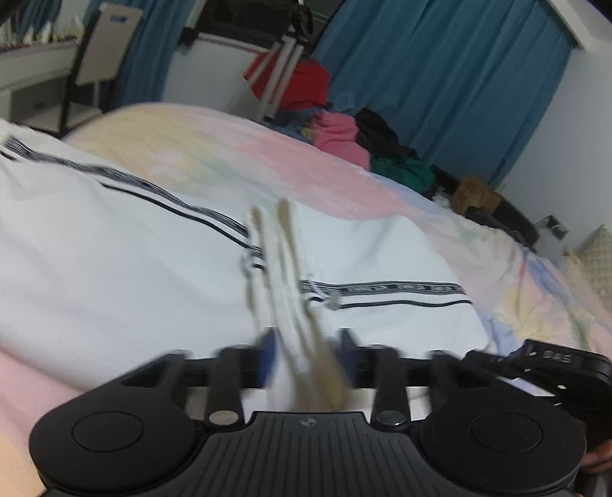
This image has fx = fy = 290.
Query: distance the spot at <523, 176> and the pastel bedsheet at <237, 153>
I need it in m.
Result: 2.17
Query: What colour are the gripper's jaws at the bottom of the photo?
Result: Black
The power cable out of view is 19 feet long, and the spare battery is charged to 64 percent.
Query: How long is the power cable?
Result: The power cable is 19 feet long.
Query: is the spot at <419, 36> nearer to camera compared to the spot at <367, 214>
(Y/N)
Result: N
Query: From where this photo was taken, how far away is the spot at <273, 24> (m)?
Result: 1.23
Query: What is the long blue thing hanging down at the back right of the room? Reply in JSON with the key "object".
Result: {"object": "curtain"}
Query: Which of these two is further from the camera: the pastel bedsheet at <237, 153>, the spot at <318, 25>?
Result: spot at <318, 25>
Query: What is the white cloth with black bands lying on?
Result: The white cloth is lying on a bed covered with a pastel sheet.
